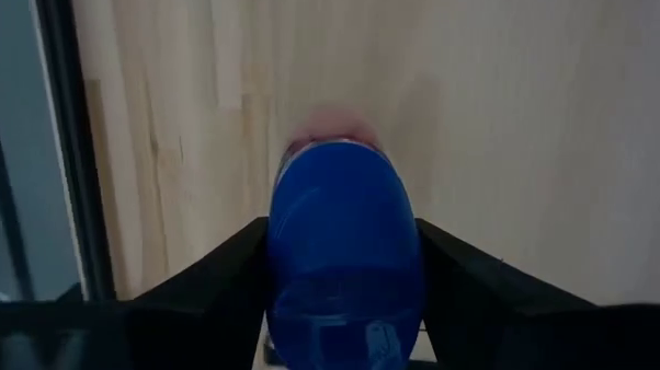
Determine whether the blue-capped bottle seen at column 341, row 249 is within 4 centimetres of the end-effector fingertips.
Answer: Yes
